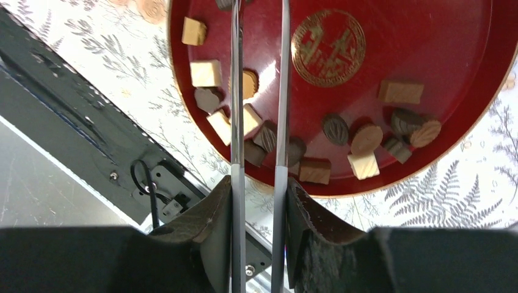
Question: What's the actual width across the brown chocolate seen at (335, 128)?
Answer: 0.9 in

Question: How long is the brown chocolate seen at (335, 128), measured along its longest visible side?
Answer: 1.4 in

